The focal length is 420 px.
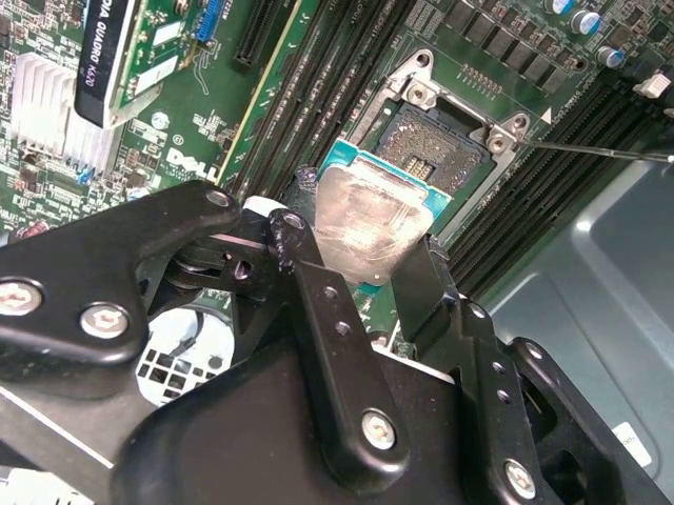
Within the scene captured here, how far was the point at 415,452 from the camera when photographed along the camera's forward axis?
72 mm

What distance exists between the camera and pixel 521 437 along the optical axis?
0.077m

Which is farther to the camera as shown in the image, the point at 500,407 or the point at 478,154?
the point at 478,154

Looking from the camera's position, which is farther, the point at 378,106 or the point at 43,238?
the point at 378,106

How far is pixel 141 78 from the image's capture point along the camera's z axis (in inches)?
5.09

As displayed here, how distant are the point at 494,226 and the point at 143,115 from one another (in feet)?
0.610

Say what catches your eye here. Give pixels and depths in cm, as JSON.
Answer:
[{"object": "cpu", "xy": [368, 220], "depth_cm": 14.3}, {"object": "dark socket", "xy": [443, 132], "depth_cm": 19.6}]

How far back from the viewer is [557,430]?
9.7 centimetres

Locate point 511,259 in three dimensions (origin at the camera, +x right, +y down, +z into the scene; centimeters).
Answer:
(10.1, 0.5, 23.9)

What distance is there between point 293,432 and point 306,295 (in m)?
0.027

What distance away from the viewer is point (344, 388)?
6.6cm

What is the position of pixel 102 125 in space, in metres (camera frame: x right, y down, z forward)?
(-0.074, -0.040, 0.131)

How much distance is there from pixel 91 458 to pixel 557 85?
206mm

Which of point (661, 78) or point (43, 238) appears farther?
point (661, 78)

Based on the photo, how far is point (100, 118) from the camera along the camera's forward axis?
0.424ft

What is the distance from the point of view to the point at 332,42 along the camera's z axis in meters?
0.175

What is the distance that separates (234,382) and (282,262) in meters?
0.037

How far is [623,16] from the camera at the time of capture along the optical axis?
17.0 centimetres
